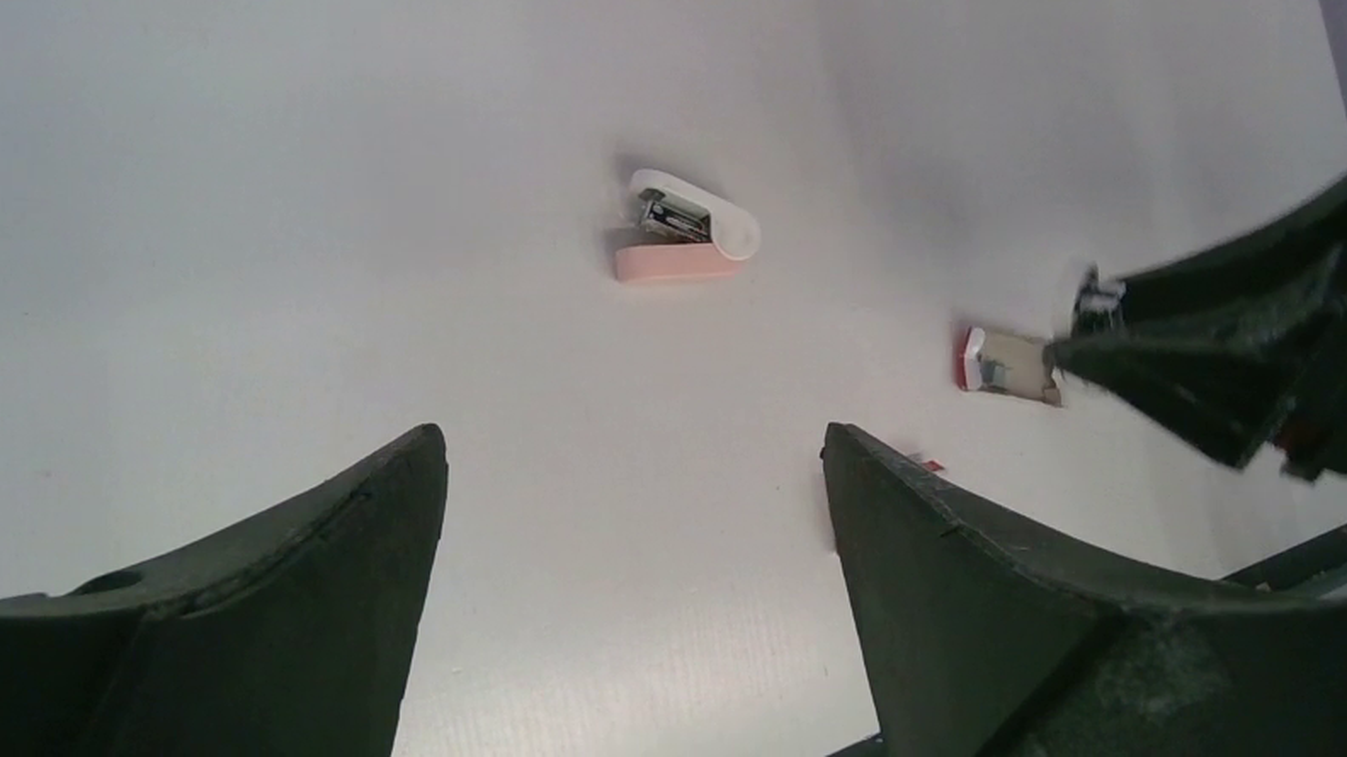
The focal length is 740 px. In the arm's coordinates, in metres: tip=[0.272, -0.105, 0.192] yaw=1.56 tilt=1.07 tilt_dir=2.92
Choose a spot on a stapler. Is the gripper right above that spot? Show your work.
Stapler: at (686, 233)
Where the gripper would land: (488, 455)
Error right in the image ≈ 0.085 m
Error up in the image ≈ 0.102 m
Image right, in the arm's axes = (cos(yaw), sin(yaw)) = (cos(1.56), sin(1.56)) = (0.011, 1.000)
Image up, in the arm's axes = (-sin(yaw), cos(yaw)) = (-1.000, 0.011)
Move = error right · image right + error up · image up = 0.085 · (0.011, 1.000) + 0.102 · (-1.000, 0.011) = (-0.101, 0.086) m
Goal = tip + move = (0.272, -0.105) + (-0.101, 0.086) = (0.171, -0.019) m
Distance to move = √((-0.101)² + 0.086²) = 0.133 m
Lined up (within 0.02 m)? 0.133 ≥ 0.02, so no
